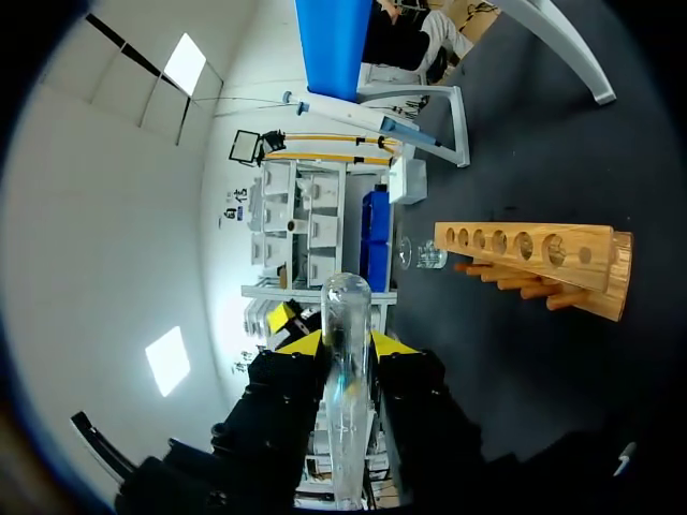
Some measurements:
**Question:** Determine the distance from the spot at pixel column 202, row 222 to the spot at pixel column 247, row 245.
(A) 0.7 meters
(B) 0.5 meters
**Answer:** (A)

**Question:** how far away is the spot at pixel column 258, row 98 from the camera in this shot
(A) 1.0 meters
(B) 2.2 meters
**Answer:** (B)

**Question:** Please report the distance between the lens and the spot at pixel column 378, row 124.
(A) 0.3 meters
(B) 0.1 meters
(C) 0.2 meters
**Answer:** (A)

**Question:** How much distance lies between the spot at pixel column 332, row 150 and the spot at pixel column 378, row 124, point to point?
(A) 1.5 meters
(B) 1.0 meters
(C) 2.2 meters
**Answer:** (C)

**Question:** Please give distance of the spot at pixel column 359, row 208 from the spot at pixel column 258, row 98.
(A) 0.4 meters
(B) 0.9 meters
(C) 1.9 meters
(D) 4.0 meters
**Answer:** (C)

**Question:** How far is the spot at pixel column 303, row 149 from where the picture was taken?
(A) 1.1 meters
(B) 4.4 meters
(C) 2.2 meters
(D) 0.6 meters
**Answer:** (C)

